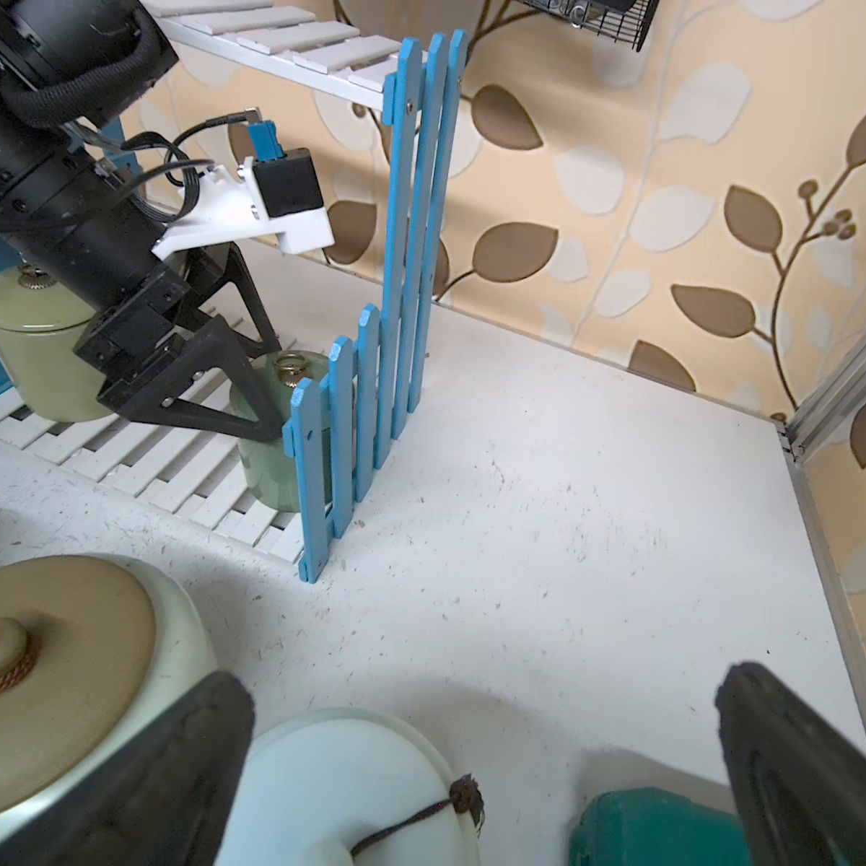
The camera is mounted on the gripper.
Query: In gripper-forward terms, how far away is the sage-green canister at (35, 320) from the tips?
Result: 25.3 cm
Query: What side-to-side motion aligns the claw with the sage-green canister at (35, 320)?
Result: left: 29.9 cm
